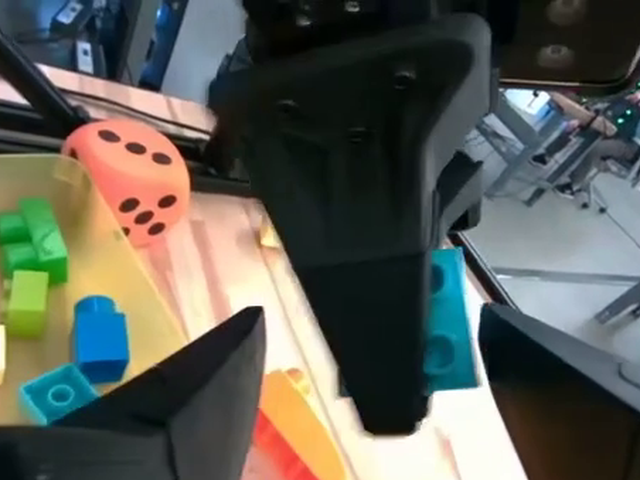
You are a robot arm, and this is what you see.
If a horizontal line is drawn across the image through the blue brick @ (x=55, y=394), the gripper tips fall above it.
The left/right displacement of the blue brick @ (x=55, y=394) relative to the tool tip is 7.1 inches left.
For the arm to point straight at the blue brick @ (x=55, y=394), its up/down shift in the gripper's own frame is 4.8 inches down.
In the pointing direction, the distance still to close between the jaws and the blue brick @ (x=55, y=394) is 5.2 inches.
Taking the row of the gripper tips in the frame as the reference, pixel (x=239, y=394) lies below it.
